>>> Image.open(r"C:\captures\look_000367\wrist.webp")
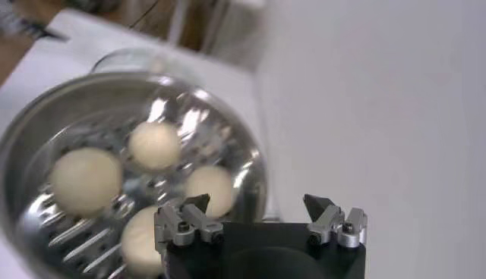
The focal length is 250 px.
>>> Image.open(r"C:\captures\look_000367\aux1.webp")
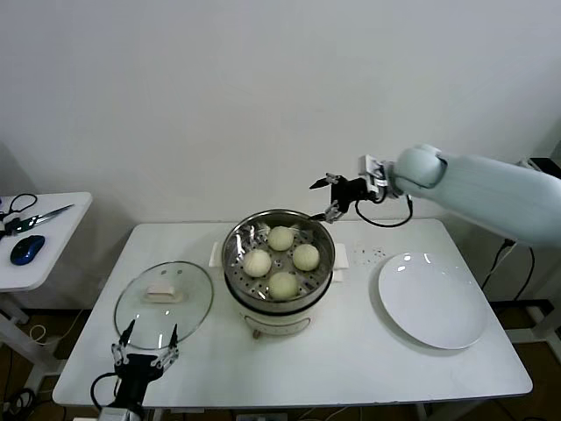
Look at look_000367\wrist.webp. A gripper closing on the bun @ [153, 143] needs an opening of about 2.8 inches.
